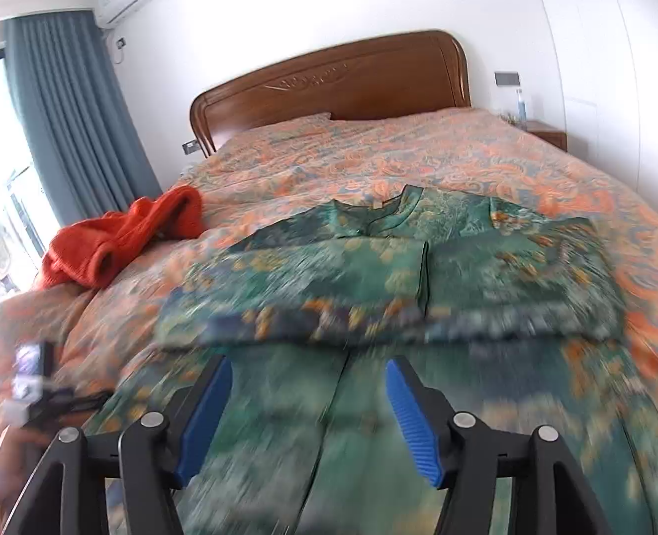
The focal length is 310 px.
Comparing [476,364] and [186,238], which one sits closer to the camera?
[476,364]

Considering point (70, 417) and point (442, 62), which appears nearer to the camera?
point (70, 417)

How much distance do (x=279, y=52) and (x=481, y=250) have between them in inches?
73.99

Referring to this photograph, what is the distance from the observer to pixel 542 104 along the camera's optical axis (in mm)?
1423

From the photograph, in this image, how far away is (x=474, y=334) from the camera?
0.777ft

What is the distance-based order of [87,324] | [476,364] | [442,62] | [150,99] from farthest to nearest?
[150,99] → [442,62] → [87,324] → [476,364]

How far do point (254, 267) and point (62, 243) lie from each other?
0.62 m

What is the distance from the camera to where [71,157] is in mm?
1412

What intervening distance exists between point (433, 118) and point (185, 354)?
4.777ft

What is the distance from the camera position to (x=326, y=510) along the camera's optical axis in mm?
143

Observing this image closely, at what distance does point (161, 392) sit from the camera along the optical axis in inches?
9.83

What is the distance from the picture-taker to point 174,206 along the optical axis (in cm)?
67.6

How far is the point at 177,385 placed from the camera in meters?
0.26

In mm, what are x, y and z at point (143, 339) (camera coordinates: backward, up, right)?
(-372, -102, -263)

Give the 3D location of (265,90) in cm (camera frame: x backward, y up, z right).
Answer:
(-162.6, 108.2, -36.7)

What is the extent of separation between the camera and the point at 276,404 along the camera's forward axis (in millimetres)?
224

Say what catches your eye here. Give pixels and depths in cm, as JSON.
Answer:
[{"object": "large green patterned garment", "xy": [388, 281], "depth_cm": 29.3}, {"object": "orange knitted sweater", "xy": [125, 242], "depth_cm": 62.3}, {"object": "curtain", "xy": [75, 122], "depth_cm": 139.6}, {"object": "wooden headboard", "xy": [333, 82], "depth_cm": 154.2}]

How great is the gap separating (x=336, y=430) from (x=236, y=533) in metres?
0.10
